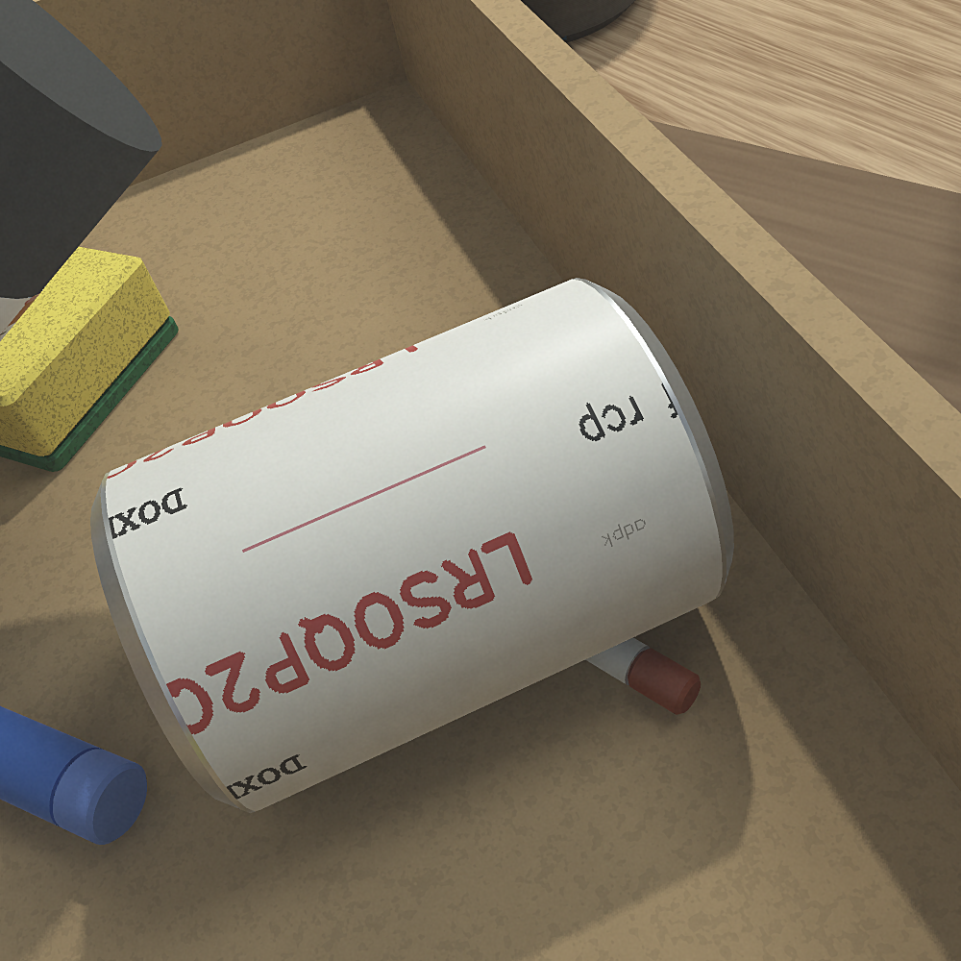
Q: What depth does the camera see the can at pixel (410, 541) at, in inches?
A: Close to 7.2 inches.
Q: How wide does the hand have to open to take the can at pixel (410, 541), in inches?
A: Something like 2.7 inches.
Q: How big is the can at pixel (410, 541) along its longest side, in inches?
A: My estimate is 4.3 inches.
